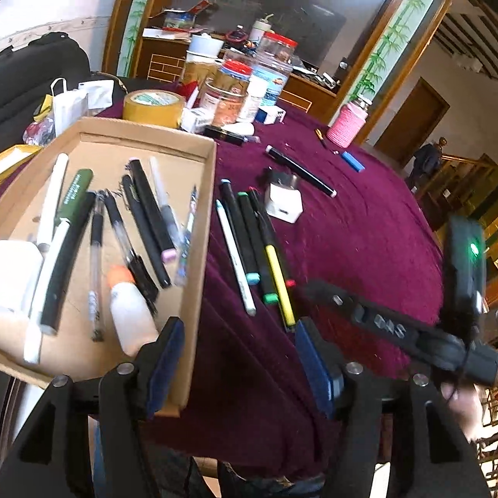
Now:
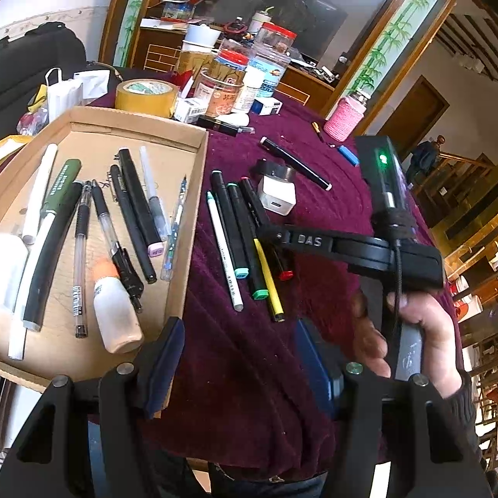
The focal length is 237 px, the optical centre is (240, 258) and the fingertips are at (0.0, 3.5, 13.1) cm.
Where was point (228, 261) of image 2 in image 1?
[239, 267]
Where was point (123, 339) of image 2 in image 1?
[140, 342]
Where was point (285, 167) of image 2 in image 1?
[291, 175]
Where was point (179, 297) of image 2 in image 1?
[194, 302]
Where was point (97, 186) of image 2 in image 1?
[110, 196]
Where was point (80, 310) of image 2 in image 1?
[97, 315]
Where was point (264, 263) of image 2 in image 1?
[275, 270]
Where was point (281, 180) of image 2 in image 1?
[287, 188]
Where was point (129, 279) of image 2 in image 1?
[145, 284]
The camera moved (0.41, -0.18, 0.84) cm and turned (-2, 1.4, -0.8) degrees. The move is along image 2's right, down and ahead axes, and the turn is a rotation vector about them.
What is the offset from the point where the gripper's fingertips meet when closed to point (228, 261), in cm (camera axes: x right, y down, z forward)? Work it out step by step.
In image 1: (239, 267)
Lens distortion: small
With the camera's turn undone = (239, 267) rotated by (2, -1.4, 0.8) degrees = (233, 259)
Disparity in x = 233 - 228 = 5 px, too small to triangulate
Depth ~ 21.9 cm
Right of the camera = (x - centre x) * depth / focal length = (228 - 240) * 21.9 / 237 = -1.1 cm
Down from the camera = (y - centre y) * depth / focal length = (261 - 258) * 21.9 / 237 = 0.3 cm
From the fingertips = (right, down, depth) - fingertips = (-1.1, 0.3, 21.9) - (0.0, 3.5, 13.1) = (-1.1, -3.2, 8.8) cm
Between the fingers? no
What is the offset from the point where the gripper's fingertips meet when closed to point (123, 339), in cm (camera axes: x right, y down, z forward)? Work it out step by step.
In image 1: (140, 342)
Lens distortion: too large to triangulate
Depth ~ 12.3 cm
Right of the camera ~ -7.0 cm
Down from the camera ~ 4.8 cm
From the fingertips = (right, down, depth) - fingertips = (-7.0, 4.8, 12.3) - (0.0, 3.5, 13.1) = (-7.0, 1.3, -0.8) cm
Between the fingers? no
